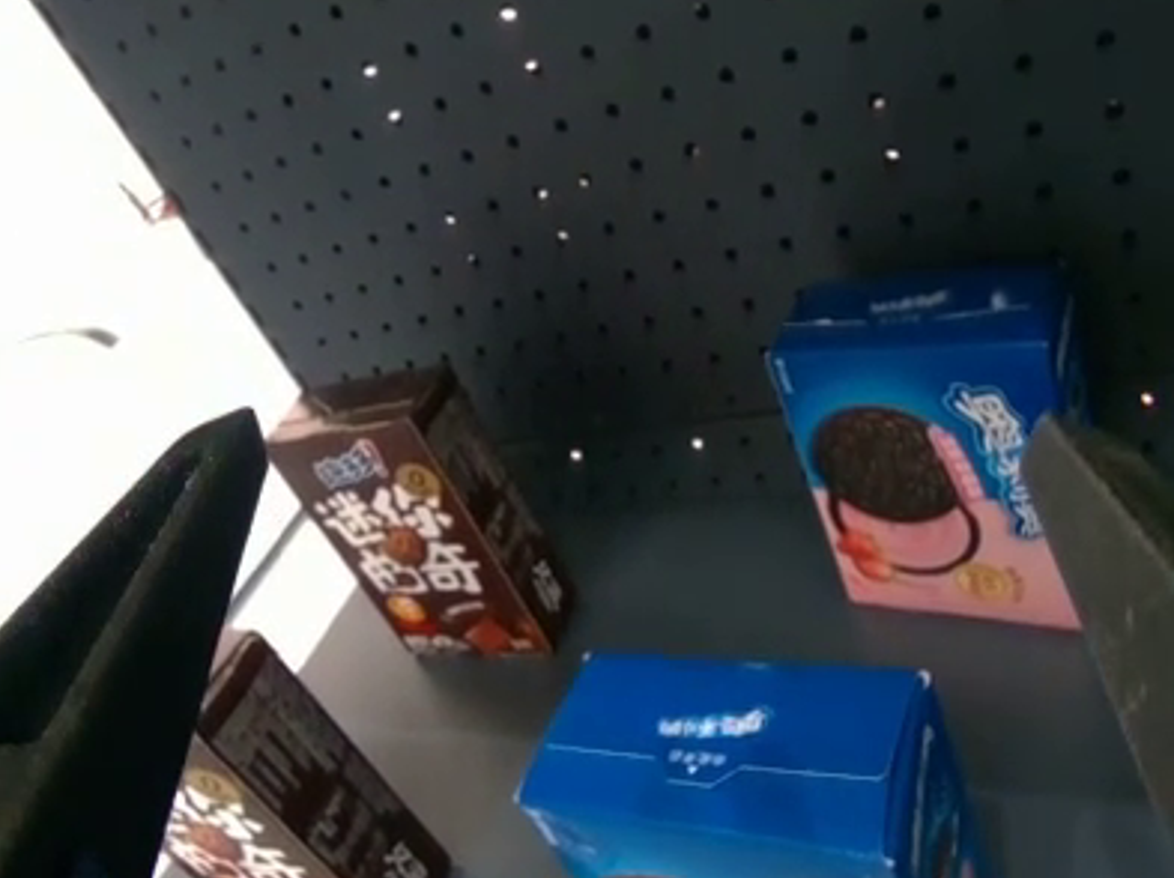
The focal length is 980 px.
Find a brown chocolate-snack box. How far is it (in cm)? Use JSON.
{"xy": [383, 461], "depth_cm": 43.3}
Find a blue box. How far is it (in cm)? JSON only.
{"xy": [742, 798], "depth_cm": 22.3}
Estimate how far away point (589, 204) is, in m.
0.427
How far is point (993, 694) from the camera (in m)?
0.374
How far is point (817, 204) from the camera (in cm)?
39.1
